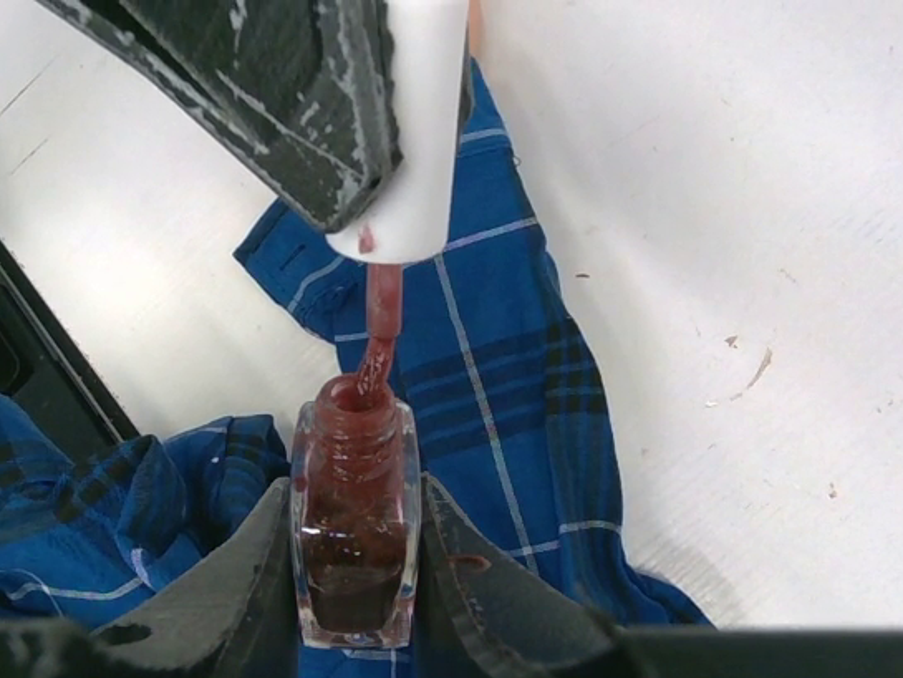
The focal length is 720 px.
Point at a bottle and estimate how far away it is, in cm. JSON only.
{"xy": [357, 514], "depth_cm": 10.8}
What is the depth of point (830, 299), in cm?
29.6
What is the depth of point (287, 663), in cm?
10.3
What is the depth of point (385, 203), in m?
0.084
